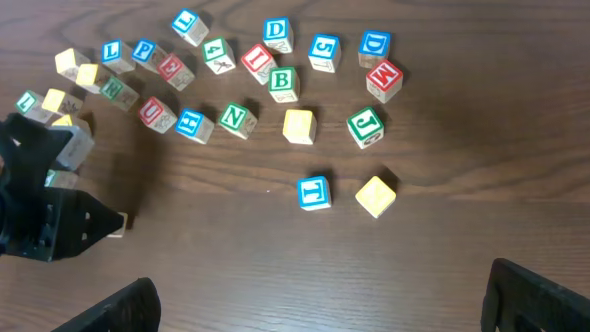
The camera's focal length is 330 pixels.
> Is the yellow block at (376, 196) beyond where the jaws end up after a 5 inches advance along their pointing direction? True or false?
True
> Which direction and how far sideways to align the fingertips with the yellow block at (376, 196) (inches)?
Right: 2.5 inches
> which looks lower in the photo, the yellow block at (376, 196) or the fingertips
The fingertips
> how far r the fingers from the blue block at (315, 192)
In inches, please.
9.7 inches
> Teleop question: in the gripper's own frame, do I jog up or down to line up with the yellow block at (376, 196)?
Down
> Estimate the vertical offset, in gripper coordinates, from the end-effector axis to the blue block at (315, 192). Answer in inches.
Down: 3.3 inches
